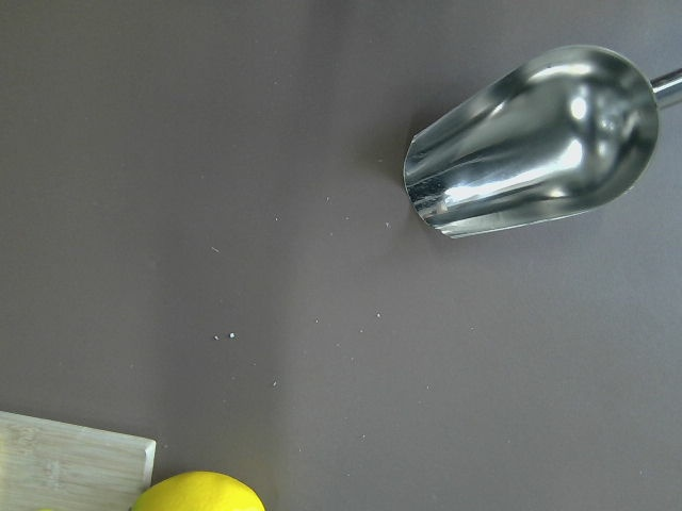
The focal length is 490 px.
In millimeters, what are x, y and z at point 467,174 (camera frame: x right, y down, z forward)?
(80, -51, 315)

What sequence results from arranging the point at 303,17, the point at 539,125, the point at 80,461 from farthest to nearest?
the point at 80,461 > the point at 303,17 > the point at 539,125

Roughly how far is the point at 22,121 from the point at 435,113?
27.9 cm

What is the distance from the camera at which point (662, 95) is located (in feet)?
0.94

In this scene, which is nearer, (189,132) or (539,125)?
(539,125)

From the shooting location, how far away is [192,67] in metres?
0.33

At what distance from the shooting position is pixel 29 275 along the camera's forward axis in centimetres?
34.3

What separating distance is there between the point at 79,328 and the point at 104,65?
181 mm

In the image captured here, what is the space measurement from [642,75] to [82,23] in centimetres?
35.0

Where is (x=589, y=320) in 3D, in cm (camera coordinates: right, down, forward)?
(17.2, 4.7, 34.2)

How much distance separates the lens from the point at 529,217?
31.7cm

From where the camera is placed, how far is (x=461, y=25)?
1.067 ft

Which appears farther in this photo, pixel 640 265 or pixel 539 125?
pixel 640 265

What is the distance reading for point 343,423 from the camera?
350mm

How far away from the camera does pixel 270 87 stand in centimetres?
33.0

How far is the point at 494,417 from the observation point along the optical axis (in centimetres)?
34.9

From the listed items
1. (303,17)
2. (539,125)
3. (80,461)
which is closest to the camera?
(539,125)

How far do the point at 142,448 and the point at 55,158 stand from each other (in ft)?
0.69

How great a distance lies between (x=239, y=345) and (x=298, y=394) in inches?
2.15

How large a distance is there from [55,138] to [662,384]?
45.3cm

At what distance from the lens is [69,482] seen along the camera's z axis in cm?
34.7

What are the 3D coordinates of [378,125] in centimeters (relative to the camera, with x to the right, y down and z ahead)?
(2.5, -8.7, 33.2)
